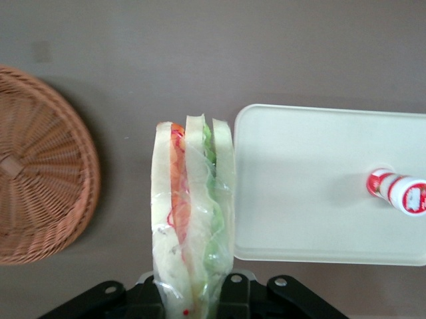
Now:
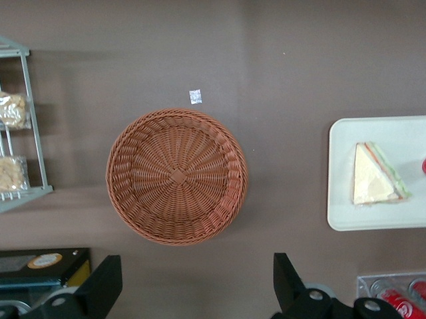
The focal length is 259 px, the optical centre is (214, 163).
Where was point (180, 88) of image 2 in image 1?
[19, 37]
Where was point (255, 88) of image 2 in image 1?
[132, 46]
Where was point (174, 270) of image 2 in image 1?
[17, 292]
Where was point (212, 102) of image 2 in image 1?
[67, 62]
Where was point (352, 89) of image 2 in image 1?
[275, 61]
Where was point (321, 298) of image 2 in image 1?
on the gripper
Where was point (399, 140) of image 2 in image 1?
[336, 143]
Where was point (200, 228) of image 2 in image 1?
[39, 241]
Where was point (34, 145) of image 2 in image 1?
out of view
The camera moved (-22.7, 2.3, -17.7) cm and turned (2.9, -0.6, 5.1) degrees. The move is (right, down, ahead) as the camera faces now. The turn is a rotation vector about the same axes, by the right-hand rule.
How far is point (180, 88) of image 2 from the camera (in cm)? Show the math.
Match in image 1: (19, 37)
Lens distortion: small
With the camera's turn undone = (19, 37) rotated by (-2.9, 0.6, -5.1) degrees = (18, 71)
Disparity in x = 18 − 180 = -162 px
Pixels from centre = 18 − 214 = -196 px
Depth = (focal length × move right − pixels from centre × move ahead) / disparity = (259 × (-22.7) − (-196) × (-17.7)) / (-162) = (-5879.3 − 3469.2) / (-162) = -9348.5 / (-162) = 57.7 cm
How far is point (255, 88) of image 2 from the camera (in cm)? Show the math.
Match in image 1: (132, 46)
Lens distortion: small
With the camera's turn undone = (132, 46) rotated by (-2.9, 0.6, -5.1) degrees = (127, 69)
Disparity in x = 127 − 255 = -128 px
Pixels from centre = 127 − 214 = -87 px
Depth = (focal length × move right − pixels from centre × move ahead) / disparity = (259 × (-22.7) − (-87) × (-17.7)) / (-128) = (-5879.3 − 1539.9) / (-128) = -7419.2 / (-128) = 58.0 cm
